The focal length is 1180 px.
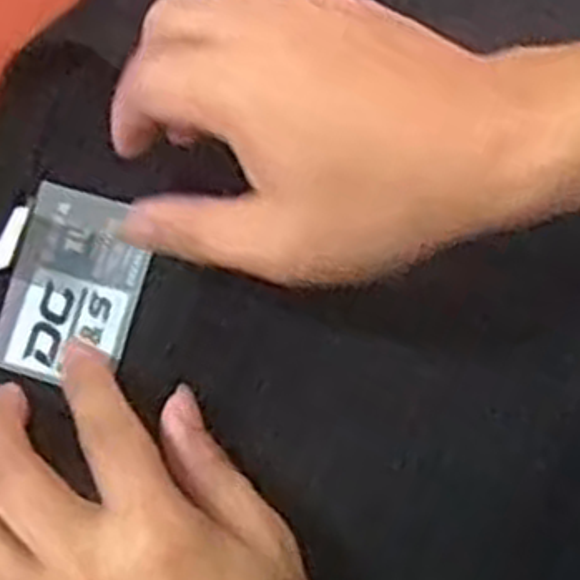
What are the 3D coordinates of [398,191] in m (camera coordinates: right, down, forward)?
(0.032, -0.029, 0.351)

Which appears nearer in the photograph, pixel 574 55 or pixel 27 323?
pixel 574 55

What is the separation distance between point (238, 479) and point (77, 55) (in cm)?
16.9

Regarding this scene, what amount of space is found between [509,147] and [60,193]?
0.175 meters

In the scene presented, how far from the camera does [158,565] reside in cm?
35.3

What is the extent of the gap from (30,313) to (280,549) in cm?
12.7

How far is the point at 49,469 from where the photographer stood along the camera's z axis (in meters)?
0.375

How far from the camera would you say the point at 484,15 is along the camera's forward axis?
0.476 m

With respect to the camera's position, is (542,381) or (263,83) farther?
(542,381)

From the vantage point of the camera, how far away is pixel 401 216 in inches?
13.93

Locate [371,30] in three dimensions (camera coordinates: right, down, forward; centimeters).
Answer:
(2.4, -7.8, 36.2)

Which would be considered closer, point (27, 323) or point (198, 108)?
point (198, 108)

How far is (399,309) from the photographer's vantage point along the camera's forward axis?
17.21 inches

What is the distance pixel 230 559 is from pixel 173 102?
143 millimetres

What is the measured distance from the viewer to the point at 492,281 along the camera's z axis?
44.3 centimetres

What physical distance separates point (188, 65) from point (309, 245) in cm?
6.7

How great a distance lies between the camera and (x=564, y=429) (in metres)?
0.436

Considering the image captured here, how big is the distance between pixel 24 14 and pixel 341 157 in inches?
7.72

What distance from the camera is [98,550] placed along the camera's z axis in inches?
14.03

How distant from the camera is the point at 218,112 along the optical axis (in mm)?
358

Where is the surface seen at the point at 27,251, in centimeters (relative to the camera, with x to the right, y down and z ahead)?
(-9.7, -1.4, 43.4)
